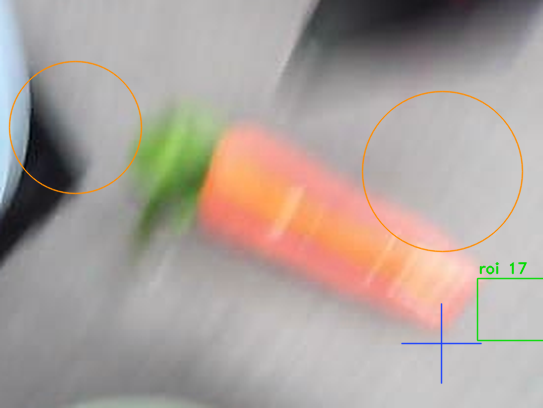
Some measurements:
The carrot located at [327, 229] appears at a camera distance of 41.3 centimeters.
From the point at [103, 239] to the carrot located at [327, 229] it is 12.2 centimeters.
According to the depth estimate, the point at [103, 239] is 46.2 centimeters from the camera.
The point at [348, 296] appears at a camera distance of 40.9 centimeters.
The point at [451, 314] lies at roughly 39.3 centimeters from the camera.
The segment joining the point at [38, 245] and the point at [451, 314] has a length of 21.6 centimeters.
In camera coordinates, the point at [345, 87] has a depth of 48.1 centimeters.
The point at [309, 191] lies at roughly 42.6 centimeters from the camera.
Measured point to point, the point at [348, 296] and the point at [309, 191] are 5.4 centimeters apart.
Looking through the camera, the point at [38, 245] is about 46.9 centimeters away.
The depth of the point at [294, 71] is 49.6 centimeters.
